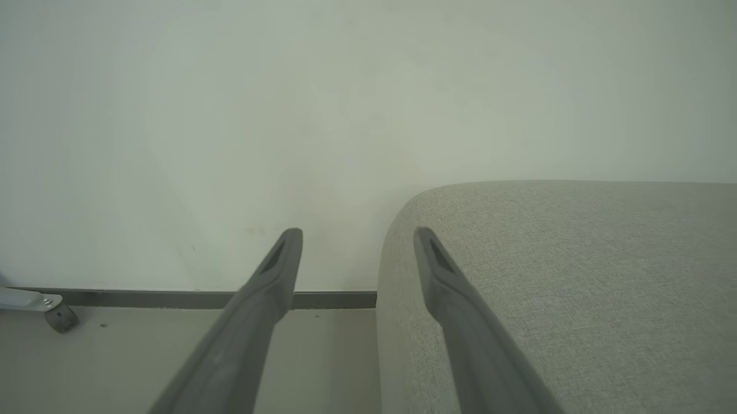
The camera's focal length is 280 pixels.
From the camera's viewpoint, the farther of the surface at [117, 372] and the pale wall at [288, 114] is the surface at [117, 372].
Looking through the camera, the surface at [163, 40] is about 354 millimeters away.
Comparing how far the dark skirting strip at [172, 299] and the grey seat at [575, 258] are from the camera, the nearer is the grey seat.
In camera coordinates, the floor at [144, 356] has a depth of 523 millimeters.
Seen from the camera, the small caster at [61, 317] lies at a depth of 547 millimeters.
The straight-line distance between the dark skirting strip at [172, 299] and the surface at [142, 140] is 353 millimeters.
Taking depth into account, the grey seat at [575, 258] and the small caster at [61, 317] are 879 millimeters apart.
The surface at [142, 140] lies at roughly 424 millimeters from the camera.
